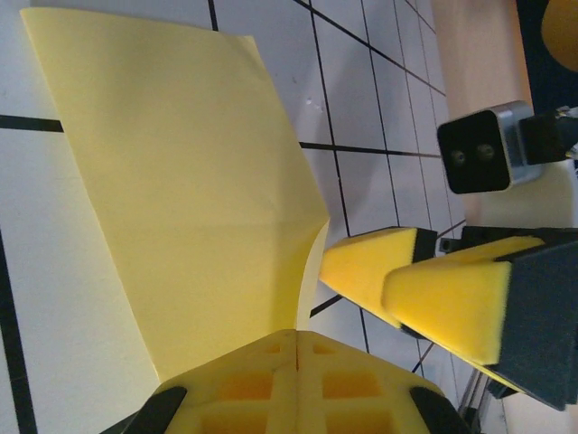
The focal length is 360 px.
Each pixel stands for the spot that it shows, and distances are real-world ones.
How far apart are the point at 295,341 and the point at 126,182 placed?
86mm

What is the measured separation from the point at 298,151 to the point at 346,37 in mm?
143

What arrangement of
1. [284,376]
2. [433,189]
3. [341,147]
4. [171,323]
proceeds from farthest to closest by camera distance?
[433,189] > [341,147] > [171,323] > [284,376]

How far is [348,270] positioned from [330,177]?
8.0 cm

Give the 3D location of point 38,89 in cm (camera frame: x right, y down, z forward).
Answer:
(-7.7, -4.0, 11.0)

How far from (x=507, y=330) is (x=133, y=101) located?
15.2 centimetres

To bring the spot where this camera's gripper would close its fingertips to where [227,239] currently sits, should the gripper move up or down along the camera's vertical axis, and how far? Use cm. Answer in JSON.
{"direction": "up", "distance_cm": 2.5}

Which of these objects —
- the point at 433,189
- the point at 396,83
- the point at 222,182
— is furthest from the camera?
the point at 433,189

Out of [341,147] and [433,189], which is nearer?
[341,147]

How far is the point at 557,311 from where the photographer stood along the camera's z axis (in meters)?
0.117

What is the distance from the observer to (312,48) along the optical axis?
0.248m

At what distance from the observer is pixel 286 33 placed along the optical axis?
224mm

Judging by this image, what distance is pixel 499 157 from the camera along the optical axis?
171 mm

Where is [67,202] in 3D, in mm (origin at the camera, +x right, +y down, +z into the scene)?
(-70, -5, 113)

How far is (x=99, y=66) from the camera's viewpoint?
0.412 feet

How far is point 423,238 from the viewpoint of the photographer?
20.2 centimetres

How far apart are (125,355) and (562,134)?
0.664ft

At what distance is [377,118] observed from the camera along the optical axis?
324mm

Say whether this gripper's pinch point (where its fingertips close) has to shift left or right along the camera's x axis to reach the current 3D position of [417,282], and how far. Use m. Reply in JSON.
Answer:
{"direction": "right", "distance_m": 0.043}

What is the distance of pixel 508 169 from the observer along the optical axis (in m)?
0.168

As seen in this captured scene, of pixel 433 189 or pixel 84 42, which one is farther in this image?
pixel 433 189

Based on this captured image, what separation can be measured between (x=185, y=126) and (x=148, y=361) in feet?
0.307

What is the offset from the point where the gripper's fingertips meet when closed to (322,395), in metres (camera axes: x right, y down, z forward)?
(0.005, -0.003, -0.031)

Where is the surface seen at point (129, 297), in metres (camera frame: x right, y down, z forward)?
(-0.055, 0.028, 0.124)

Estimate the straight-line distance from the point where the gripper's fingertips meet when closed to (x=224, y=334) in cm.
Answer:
6.7

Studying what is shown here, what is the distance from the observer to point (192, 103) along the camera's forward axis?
156 mm

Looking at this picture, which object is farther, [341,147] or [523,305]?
[341,147]
